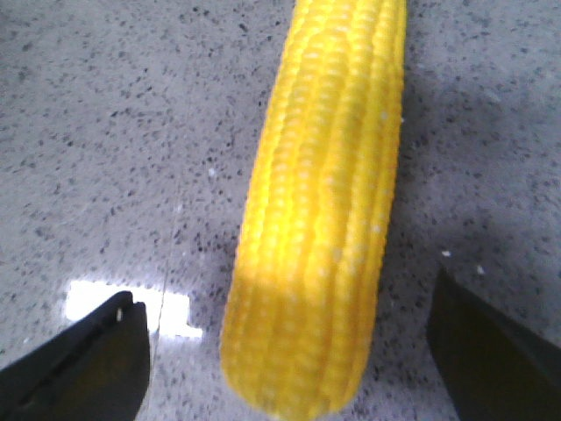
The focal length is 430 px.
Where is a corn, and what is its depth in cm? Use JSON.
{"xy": [324, 220], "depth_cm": 13.0}
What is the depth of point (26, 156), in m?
0.188
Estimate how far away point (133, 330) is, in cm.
10.7
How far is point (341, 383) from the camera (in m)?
0.130
